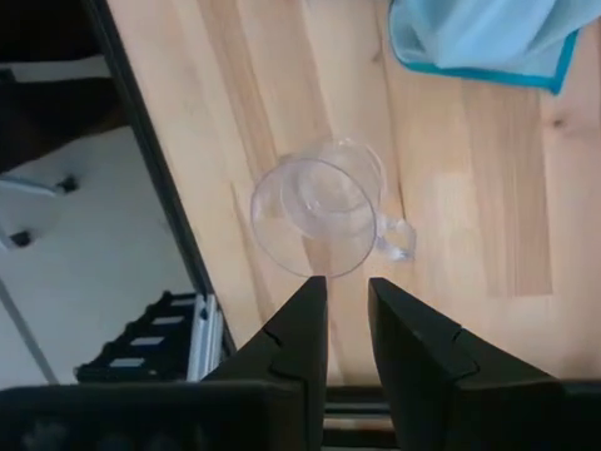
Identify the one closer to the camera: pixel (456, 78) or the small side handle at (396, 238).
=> pixel (456, 78)
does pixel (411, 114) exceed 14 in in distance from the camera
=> no
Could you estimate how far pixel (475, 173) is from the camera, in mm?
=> roughly 268 mm
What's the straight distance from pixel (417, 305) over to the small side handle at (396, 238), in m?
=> roughly 0.223 m
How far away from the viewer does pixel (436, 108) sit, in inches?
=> roughly 10.2 in
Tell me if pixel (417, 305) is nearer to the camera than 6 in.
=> yes
